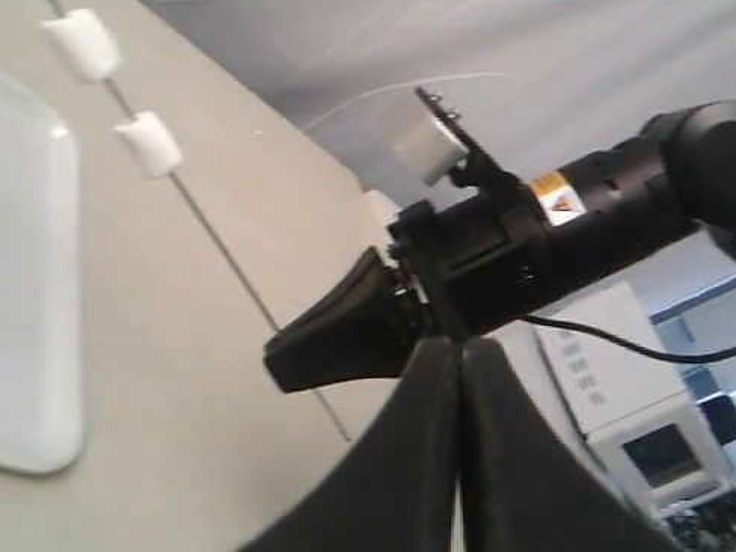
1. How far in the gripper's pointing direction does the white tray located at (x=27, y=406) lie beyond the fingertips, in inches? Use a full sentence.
The forward offset of the white tray located at (x=27, y=406) from the gripper's fingertips along the gripper's axis is 8.3 inches.
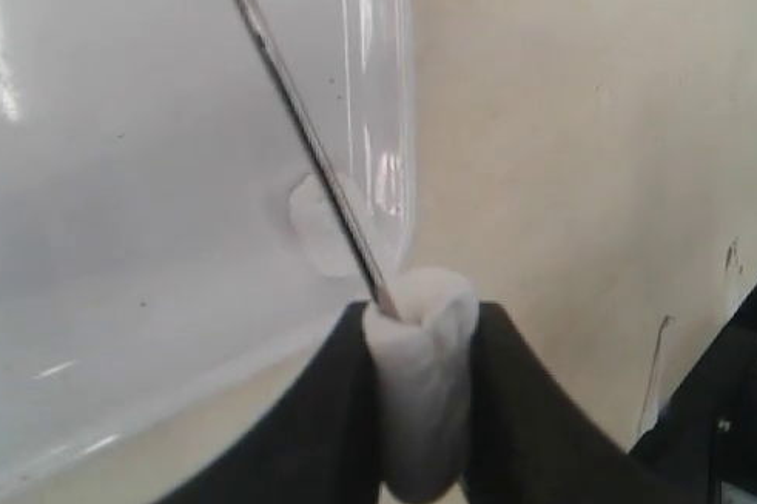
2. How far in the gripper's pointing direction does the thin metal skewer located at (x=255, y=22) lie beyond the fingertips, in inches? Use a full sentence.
The forward offset of the thin metal skewer located at (x=255, y=22) from the gripper's fingertips along the gripper's axis is 3.5 inches.
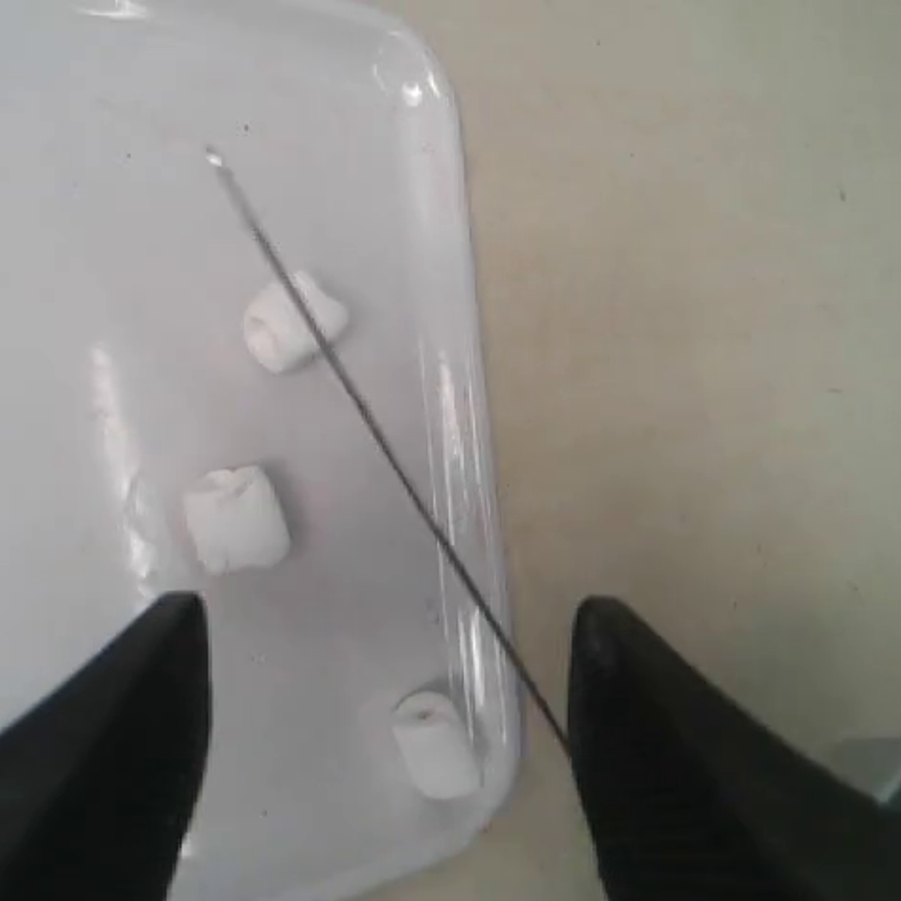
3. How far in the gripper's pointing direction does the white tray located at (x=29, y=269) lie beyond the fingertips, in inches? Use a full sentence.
The forward offset of the white tray located at (x=29, y=269) from the gripper's fingertips along the gripper's axis is 5.2 inches.
